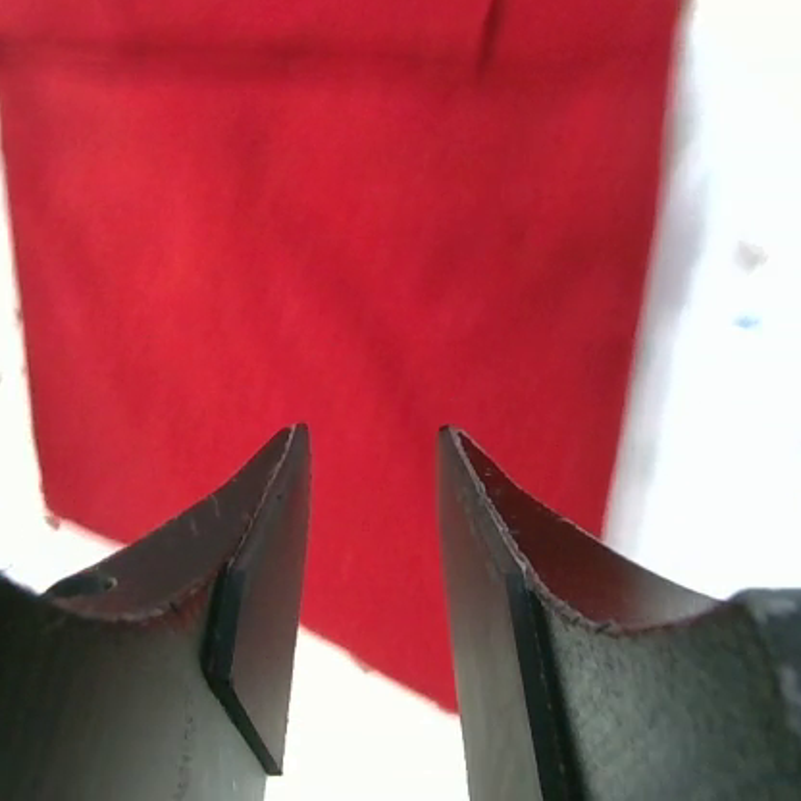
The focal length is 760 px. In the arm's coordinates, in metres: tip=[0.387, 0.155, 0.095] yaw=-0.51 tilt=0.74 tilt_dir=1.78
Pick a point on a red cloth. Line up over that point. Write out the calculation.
Red cloth: at (330, 122)
Where the gripper would land: (512, 338)
Error right in the image ~ -0.055 m
Error up in the image ~ 0.056 m
Image right, in the arm's axes = (cos(yaw), sin(yaw)) = (cos(-0.51), sin(-0.51)) = (0.873, -0.488)
Image up, in the arm's axes = (-sin(yaw), cos(yaw)) = (0.488, 0.873)
Move = error right * image right + error up * image up = -0.055 * (0.873, -0.488) + 0.056 * (0.488, 0.873) = (-0.021, 0.076) m
Target = tip + move = (0.387, 0.155) + (-0.021, 0.076) = (0.366, 0.231) m
Distance to move = sqrt((-0.021)**2 + 0.076**2) = 0.079 m
Lined up before the move (within 0.02 m)? 0.079 >= 0.02, so no
